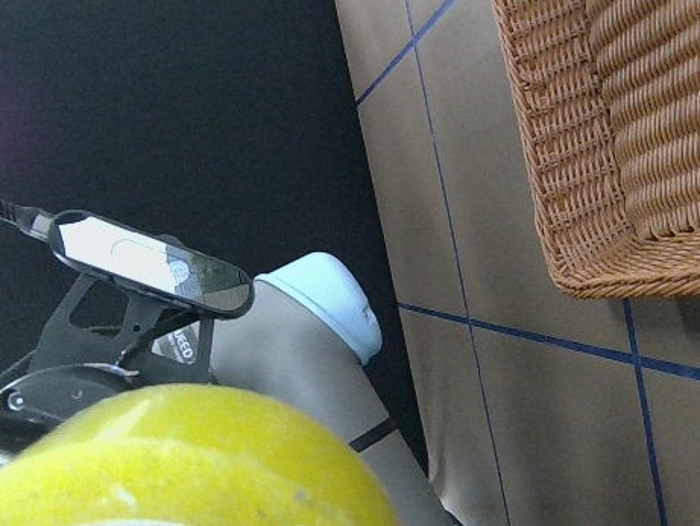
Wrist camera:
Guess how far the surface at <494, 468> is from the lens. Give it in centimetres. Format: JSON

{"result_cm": 103.2}

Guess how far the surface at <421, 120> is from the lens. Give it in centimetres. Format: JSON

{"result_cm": 102.8}

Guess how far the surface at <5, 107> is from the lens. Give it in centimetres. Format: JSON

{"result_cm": 127.5}

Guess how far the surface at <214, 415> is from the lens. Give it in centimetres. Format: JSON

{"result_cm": 13.9}

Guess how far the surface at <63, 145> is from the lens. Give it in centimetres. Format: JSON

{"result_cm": 129.5}

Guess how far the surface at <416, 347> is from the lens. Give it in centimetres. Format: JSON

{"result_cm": 132.7}

